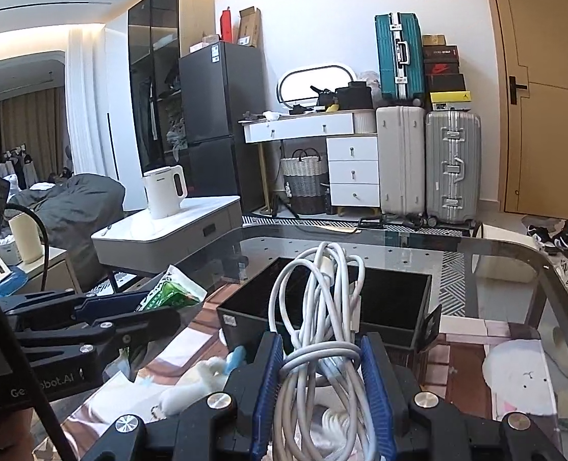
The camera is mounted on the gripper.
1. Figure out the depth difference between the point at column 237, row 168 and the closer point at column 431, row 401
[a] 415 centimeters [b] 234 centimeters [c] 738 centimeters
b
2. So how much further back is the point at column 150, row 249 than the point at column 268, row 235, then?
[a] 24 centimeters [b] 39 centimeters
b
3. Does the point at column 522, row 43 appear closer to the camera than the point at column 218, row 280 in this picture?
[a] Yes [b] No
b
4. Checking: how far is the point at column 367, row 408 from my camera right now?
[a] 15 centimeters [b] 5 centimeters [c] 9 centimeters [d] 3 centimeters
c
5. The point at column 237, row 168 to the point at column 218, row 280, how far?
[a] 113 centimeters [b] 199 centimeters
b
